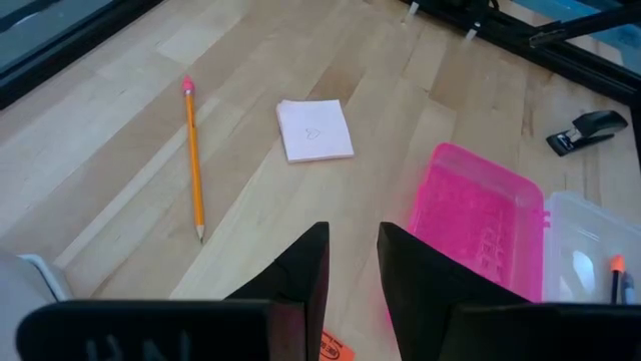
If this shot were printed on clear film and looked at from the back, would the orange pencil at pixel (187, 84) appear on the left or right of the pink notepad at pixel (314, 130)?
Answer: right
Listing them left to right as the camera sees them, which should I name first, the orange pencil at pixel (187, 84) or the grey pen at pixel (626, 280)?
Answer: the orange pencil
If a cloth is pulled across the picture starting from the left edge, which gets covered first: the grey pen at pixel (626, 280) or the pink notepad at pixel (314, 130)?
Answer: the pink notepad
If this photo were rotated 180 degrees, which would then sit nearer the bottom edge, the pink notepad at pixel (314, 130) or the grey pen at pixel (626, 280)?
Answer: the pink notepad
